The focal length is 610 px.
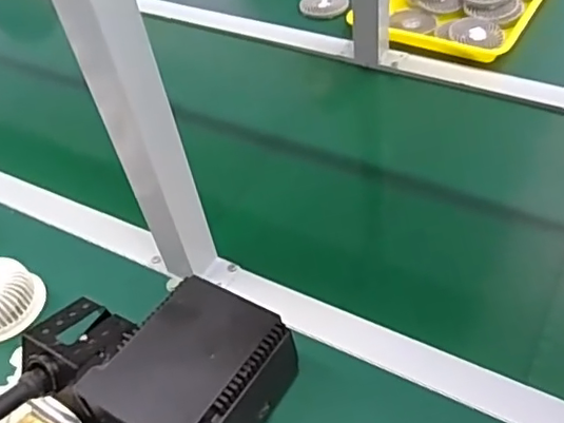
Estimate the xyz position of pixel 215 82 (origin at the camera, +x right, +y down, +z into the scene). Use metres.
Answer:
(-0.106, -0.208, 1.009)

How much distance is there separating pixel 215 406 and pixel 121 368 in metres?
0.081

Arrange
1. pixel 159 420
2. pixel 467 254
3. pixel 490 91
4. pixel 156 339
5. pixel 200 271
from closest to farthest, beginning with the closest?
pixel 159 420
pixel 156 339
pixel 200 271
pixel 467 254
pixel 490 91

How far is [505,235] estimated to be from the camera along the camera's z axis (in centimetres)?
67.0

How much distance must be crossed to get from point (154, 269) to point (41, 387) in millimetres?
187

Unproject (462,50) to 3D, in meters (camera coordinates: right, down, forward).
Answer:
(0.251, -0.221, 0.840)

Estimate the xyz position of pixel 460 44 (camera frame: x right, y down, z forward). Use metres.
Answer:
(0.246, -0.228, 0.836)

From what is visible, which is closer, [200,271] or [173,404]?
[173,404]

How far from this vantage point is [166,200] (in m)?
0.558

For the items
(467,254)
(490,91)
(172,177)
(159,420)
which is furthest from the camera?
(490,91)

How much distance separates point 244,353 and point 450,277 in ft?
1.161

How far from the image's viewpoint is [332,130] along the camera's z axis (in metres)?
0.987

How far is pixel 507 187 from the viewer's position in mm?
896

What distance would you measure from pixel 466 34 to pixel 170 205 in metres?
0.532

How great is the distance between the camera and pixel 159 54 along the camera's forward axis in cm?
99.2

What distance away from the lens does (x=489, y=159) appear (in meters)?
0.884

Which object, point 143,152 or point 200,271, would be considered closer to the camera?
point 143,152

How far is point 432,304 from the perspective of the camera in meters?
0.752

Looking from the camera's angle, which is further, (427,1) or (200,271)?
(427,1)

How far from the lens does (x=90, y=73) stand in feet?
1.577

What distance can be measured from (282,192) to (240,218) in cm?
9.0

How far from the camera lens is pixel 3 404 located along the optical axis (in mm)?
491

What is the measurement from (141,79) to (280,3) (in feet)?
2.957
